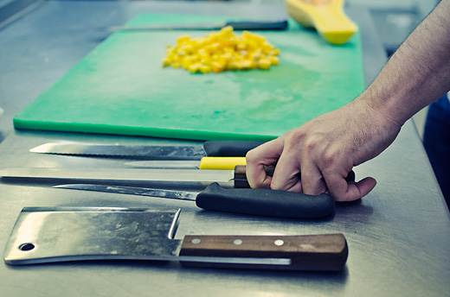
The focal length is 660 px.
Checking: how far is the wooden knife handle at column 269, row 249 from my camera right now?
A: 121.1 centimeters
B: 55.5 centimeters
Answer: B
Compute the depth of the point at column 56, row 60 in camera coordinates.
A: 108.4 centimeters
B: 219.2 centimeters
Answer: A
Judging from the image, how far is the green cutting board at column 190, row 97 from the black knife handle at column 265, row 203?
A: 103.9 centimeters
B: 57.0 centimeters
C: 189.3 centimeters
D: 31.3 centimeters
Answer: D
